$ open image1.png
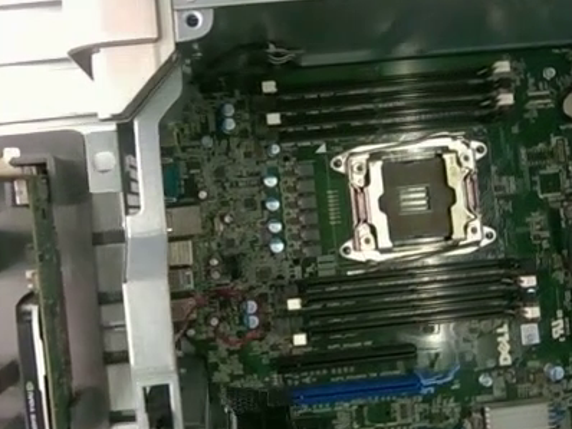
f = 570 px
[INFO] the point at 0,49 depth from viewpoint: 360 mm
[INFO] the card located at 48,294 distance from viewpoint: 295 mm
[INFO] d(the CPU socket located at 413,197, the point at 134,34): 222 mm
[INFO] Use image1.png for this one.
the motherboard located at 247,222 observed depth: 361 mm
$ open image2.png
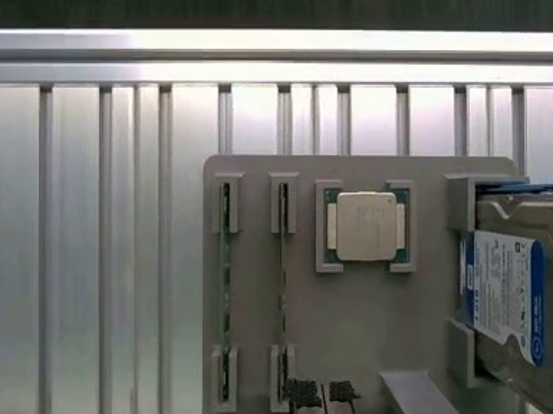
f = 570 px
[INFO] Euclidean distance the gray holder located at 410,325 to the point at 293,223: 105 mm
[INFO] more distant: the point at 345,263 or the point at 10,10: The point at 10,10
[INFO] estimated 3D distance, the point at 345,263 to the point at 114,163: 167 mm
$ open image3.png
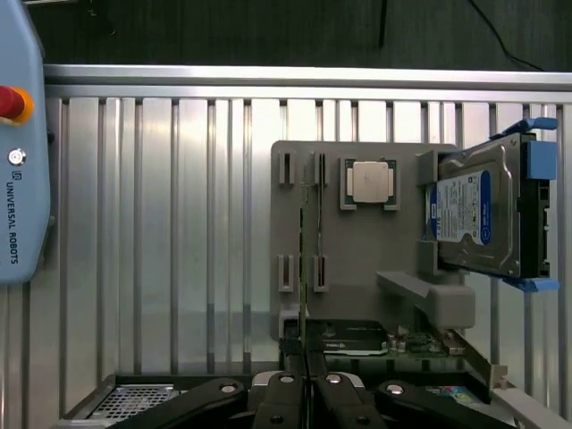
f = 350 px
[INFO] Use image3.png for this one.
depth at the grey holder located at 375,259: 383 mm
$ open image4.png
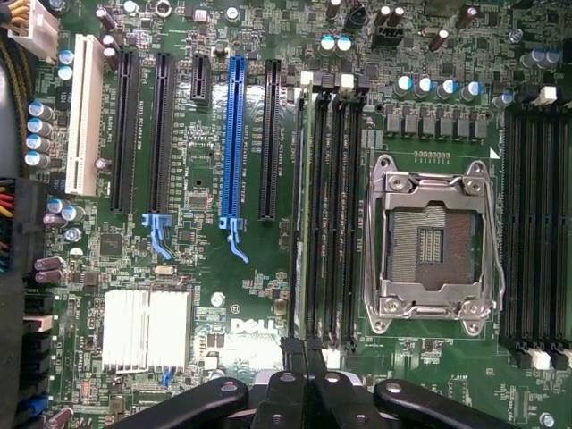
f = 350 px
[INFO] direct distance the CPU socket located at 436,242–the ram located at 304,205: 81 mm
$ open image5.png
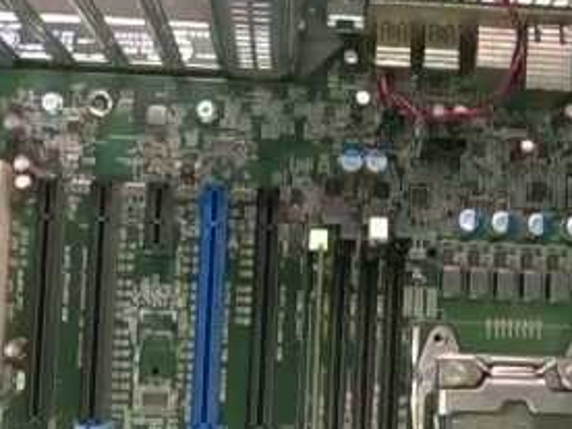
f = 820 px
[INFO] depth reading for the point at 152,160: 316 mm
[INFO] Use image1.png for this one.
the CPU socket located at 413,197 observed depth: 371 mm
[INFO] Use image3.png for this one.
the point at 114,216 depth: 381 mm
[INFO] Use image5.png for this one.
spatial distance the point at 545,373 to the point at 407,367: 53 mm
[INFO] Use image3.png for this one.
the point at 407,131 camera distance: 394 mm
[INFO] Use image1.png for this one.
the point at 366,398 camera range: 371 mm
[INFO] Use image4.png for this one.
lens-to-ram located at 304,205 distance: 194 mm
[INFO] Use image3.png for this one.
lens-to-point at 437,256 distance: 351 mm
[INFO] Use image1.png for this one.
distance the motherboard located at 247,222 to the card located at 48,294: 128 mm
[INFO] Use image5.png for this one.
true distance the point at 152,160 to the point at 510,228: 140 mm
